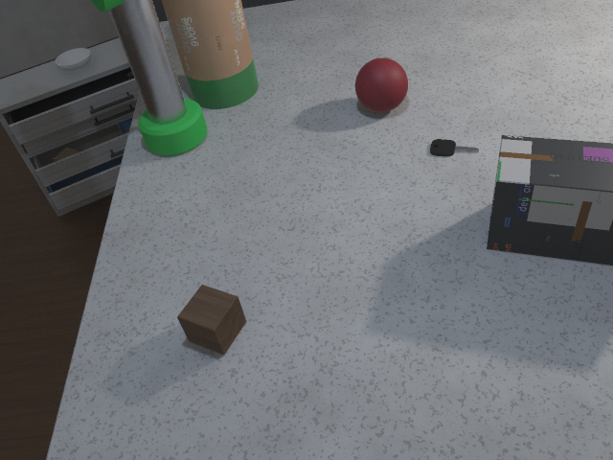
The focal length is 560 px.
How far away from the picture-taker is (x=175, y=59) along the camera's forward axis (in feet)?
2.654

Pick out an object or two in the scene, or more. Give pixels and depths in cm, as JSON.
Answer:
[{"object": "ball", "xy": [381, 84], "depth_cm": 60.8}, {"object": "key", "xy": [448, 148], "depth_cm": 58.5}, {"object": "block", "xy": [213, 319], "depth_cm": 42.7}]

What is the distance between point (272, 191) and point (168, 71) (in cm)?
16.9

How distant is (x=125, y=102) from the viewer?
68.70 inches

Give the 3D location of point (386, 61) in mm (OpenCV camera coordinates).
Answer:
(87, -183, 615)

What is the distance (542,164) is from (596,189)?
0.144ft

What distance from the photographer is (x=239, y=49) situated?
664mm

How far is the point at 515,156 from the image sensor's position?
0.448 meters

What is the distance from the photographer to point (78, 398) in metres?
0.434

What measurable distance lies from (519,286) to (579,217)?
0.071 m

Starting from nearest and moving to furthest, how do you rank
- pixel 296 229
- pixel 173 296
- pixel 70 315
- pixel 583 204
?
pixel 583 204 < pixel 173 296 < pixel 296 229 < pixel 70 315

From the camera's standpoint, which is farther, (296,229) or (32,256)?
(32,256)

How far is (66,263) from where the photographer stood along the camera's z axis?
5.860ft

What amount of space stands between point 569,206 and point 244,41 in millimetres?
417

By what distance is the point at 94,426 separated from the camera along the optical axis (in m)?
0.415

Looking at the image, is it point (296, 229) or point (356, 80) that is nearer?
point (296, 229)

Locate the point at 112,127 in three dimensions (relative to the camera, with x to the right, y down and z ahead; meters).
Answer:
(-0.677, -0.356, 1.969)

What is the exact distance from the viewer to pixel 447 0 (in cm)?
83.2
